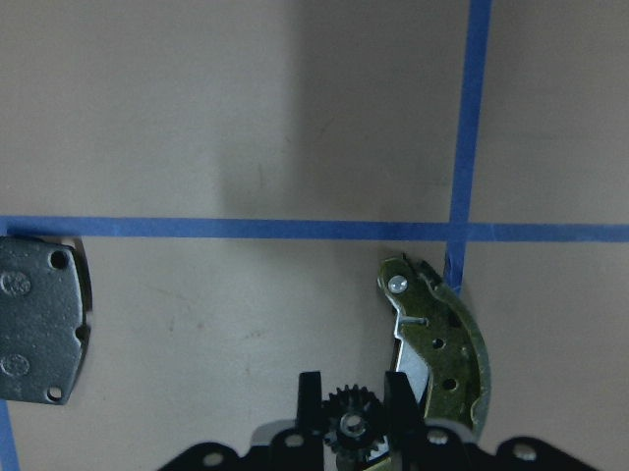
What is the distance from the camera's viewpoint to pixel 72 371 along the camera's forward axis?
23.4 cm

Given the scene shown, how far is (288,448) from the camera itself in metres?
0.11

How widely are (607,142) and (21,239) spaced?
0.29 metres

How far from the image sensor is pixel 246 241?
9.01 inches

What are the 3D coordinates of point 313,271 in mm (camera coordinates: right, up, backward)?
(-2, -18, -236)

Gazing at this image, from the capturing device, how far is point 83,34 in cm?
19.7

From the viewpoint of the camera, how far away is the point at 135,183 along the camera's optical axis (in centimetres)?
21.7

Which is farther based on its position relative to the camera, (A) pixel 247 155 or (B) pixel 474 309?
(B) pixel 474 309

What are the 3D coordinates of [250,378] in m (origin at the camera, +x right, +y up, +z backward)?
(-0.037, -0.078, -0.251)

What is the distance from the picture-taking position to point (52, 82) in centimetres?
20.2

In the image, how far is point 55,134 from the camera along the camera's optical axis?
208 millimetres

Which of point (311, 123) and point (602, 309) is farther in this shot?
point (602, 309)

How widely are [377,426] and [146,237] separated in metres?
0.14

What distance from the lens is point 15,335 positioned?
0.23m

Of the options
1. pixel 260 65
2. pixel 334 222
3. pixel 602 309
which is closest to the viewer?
pixel 260 65

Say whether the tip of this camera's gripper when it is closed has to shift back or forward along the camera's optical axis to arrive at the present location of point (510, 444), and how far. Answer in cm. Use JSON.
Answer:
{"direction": "back", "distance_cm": 5.1}

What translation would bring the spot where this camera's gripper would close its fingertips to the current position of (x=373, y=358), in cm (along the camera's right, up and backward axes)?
(1.9, -1.0, -9.2)

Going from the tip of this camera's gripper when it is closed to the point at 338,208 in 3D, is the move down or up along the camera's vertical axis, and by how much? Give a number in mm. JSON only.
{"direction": "up", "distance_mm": 72}

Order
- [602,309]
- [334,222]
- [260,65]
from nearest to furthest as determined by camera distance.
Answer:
1. [260,65]
2. [334,222]
3. [602,309]

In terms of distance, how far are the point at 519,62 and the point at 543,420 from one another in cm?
20.6

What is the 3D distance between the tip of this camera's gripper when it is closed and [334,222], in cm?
9.5

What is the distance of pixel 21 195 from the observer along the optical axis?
21.5 centimetres

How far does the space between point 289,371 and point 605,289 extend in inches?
7.09

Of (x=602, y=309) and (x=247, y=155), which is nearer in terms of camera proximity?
(x=247, y=155)

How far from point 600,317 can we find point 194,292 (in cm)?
22.4

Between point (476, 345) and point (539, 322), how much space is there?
2.35 inches

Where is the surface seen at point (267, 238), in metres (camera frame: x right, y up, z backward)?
(-0.025, -0.001, -0.229)
